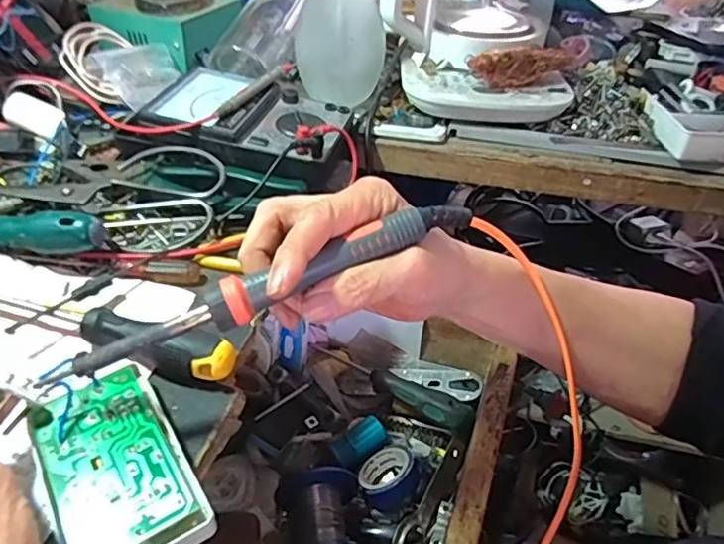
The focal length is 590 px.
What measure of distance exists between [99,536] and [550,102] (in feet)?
1.622

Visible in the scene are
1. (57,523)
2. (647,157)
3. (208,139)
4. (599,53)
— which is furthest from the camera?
(599,53)

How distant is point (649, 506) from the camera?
0.885 meters

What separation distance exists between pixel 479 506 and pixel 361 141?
13.66 inches

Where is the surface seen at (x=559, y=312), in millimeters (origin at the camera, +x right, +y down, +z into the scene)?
(128, 26, 378)

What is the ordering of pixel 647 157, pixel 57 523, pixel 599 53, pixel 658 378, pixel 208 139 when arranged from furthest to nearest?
pixel 599 53, pixel 647 157, pixel 208 139, pixel 658 378, pixel 57 523

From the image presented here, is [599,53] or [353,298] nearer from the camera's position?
[353,298]

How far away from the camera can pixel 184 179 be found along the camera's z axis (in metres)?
0.487

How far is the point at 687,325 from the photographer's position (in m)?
0.383

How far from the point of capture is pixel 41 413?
12.26 inches

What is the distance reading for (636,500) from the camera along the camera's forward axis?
2.943 ft

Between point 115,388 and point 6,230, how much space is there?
0.171 meters

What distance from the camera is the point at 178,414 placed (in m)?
0.341

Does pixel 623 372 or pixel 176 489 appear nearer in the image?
pixel 176 489

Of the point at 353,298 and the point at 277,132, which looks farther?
the point at 277,132

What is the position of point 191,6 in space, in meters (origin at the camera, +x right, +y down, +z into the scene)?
(-0.175, -0.272, 0.602)

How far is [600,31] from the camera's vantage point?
0.642 metres

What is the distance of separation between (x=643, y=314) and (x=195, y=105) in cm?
39.6

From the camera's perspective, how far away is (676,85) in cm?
56.2

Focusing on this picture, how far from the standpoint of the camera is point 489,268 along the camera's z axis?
0.360 m

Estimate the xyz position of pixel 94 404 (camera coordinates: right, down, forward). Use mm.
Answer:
(-142, 71, 314)

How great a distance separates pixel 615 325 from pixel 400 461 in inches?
8.35

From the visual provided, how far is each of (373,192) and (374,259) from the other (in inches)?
1.56
